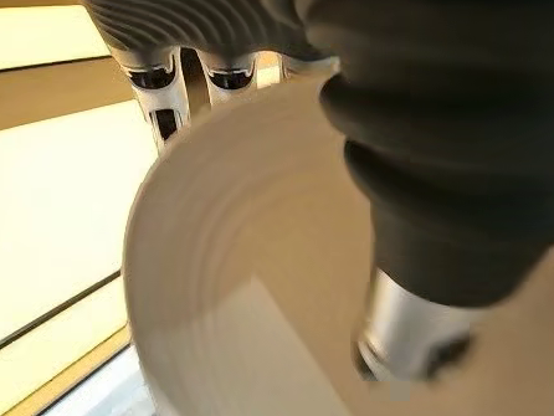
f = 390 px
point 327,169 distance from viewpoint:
13.2 cm
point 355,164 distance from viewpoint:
6.9 cm
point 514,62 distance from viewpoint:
4.7 cm
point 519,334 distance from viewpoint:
13.3 cm
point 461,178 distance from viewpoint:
5.7 cm
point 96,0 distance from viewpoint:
8.7 cm
